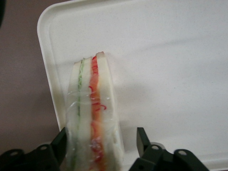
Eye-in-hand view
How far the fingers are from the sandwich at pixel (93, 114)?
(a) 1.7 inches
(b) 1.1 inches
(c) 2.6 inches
a
